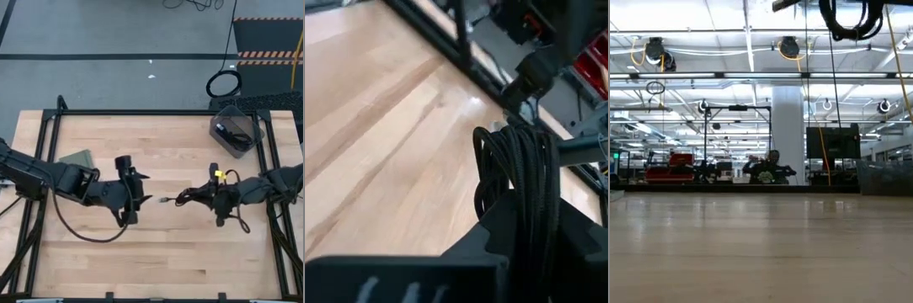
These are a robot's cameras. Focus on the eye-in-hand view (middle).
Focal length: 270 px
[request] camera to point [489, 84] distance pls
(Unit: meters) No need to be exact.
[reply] 0.63m
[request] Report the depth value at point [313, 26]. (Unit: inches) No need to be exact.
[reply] 17in
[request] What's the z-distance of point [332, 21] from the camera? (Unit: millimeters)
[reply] 467mm
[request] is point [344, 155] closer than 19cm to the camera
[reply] no
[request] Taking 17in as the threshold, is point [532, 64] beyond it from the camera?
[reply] yes
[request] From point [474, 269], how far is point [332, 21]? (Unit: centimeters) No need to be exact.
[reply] 52cm
